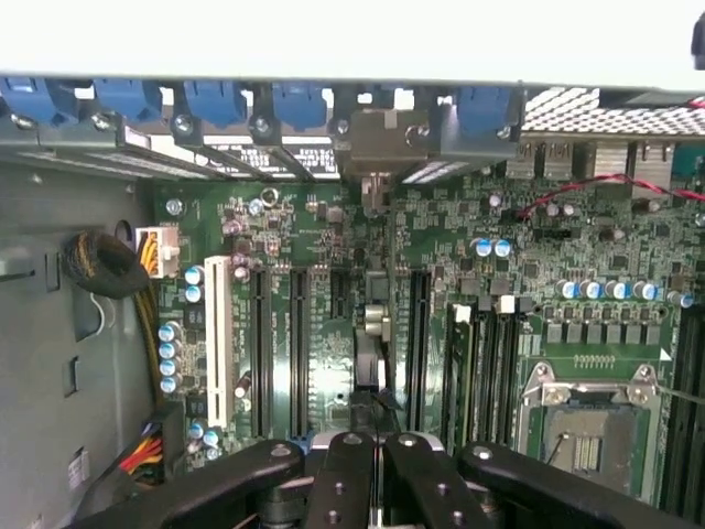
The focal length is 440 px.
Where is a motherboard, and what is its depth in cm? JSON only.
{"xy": [524, 311], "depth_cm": 20.8}
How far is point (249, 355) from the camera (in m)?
0.228
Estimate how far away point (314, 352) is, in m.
0.229
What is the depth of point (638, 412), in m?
0.231
